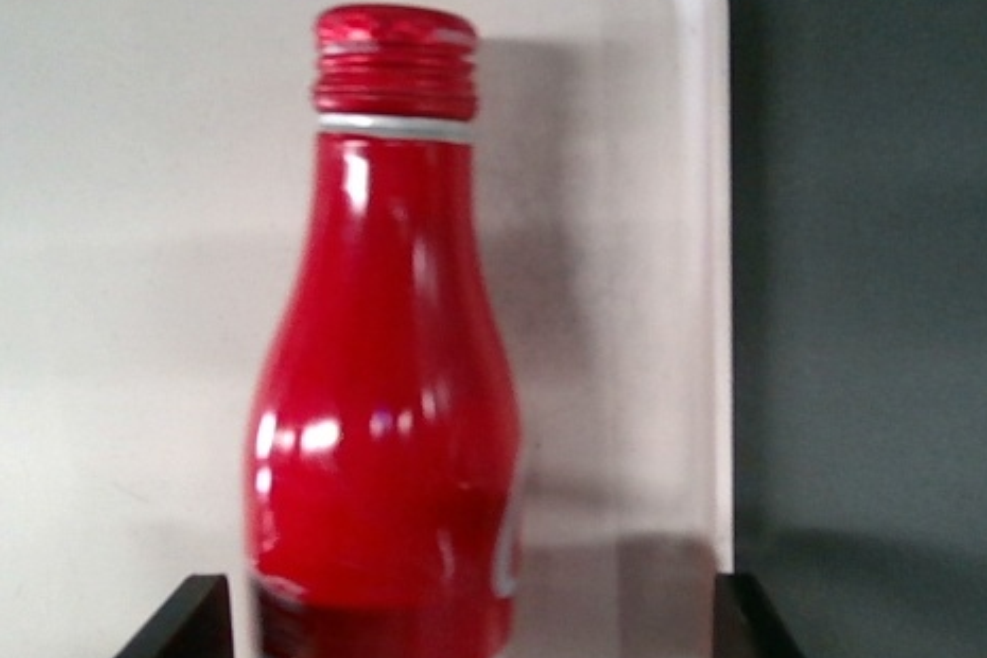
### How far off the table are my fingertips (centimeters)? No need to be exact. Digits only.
3

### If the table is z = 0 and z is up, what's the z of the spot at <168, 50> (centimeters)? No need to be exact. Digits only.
0

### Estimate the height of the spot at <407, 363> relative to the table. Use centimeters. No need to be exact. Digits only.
4

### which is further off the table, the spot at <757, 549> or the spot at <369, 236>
spot at <369, 236>

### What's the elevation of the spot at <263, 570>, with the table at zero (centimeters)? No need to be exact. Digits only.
5

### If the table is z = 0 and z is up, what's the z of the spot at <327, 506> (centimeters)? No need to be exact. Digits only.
5

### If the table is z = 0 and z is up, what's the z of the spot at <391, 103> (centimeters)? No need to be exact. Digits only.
3

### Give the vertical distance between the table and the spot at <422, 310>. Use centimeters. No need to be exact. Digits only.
4

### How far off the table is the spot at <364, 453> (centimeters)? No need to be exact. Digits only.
5

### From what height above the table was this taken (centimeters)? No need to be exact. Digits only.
17

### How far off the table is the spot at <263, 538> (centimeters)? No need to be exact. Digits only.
5

